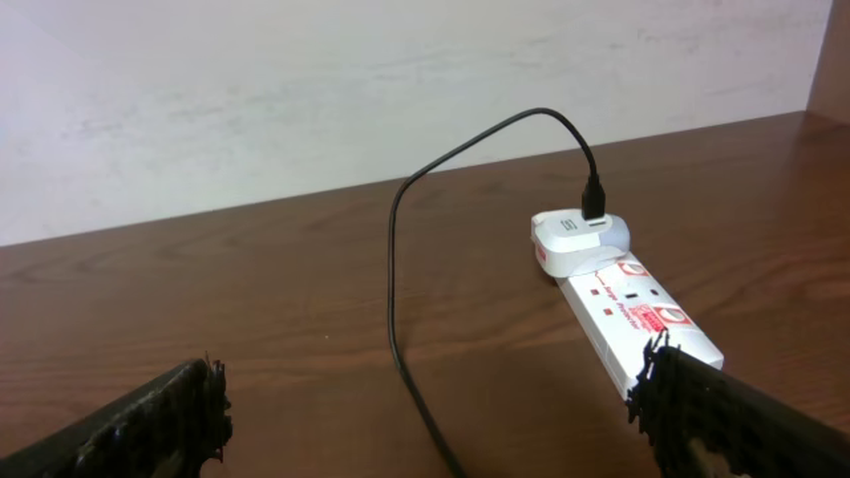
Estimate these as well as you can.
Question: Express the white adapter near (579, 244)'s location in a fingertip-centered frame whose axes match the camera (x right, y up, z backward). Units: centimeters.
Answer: (12.6, 2.8, -24.7)

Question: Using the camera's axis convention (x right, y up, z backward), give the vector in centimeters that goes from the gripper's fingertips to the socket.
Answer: (14.5, -1.4, -21.0)

